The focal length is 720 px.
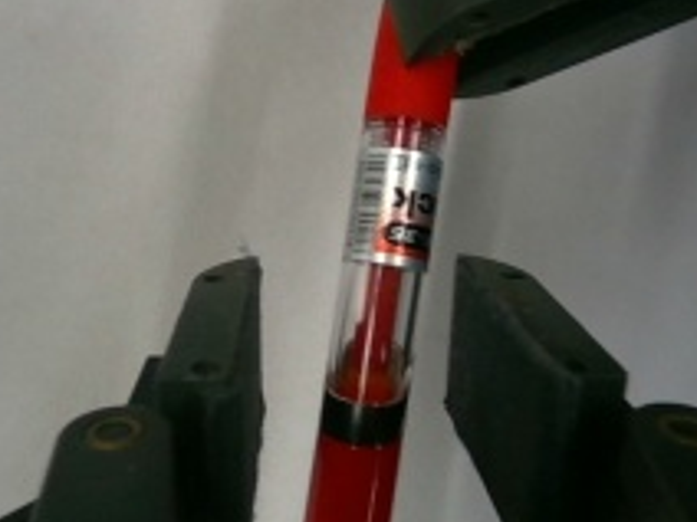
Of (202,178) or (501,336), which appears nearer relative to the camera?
(501,336)

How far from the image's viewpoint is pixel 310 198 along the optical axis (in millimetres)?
165

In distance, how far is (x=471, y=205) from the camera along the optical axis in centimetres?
16.6

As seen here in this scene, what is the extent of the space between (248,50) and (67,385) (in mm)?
89

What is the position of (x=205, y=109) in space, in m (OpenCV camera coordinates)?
(-0.034, -0.036, 0.166)

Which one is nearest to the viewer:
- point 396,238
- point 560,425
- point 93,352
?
point 560,425

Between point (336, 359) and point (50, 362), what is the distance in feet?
0.31

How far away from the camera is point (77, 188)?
16.4cm

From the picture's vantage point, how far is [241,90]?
0.548 ft

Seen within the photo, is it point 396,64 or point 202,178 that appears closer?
point 396,64

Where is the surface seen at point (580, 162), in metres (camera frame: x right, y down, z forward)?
(0.053, -0.023, 0.167)

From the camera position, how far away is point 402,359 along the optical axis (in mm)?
95

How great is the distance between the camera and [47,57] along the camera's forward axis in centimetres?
16.7

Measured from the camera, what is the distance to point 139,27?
16.8 cm

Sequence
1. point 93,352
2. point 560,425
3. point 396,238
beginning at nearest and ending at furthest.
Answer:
point 560,425 < point 396,238 < point 93,352

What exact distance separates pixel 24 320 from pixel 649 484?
14.0cm

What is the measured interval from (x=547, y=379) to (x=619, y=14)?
5.2 centimetres

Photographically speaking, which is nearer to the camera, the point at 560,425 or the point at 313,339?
the point at 560,425

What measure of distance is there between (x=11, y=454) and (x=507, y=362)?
126 millimetres

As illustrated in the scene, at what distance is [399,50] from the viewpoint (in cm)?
9.4

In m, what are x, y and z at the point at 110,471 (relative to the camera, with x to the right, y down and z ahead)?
(-0.021, 0.019, 0.062)

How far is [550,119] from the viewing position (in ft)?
0.55
